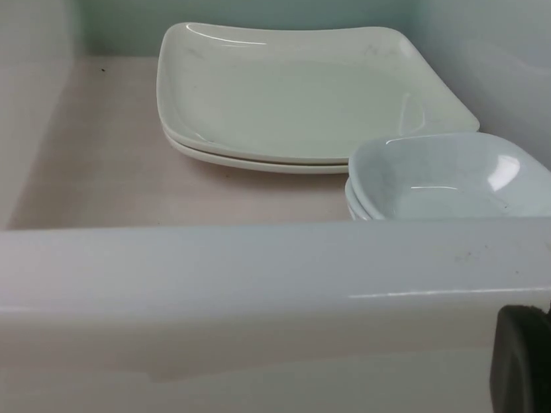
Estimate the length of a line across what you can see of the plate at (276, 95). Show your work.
Real size ≈ 24.2 cm
Opposite edges: (157, 91), (457, 98)
Size in the image = √((457 − 157)² + (98 − 91)²) = 300 px
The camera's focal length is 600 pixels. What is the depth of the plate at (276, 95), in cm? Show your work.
Distance = focal length × real size / size in the image = 600 × 24.2 / 300 = 48.4 cm
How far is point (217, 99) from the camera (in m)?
0.49
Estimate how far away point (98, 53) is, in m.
0.56
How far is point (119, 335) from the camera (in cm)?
13.2
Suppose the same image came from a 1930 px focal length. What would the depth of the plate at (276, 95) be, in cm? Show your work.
Distance = focal length × real size / size in the image = 1930 × 24.2 / 300 = 155.7 cm
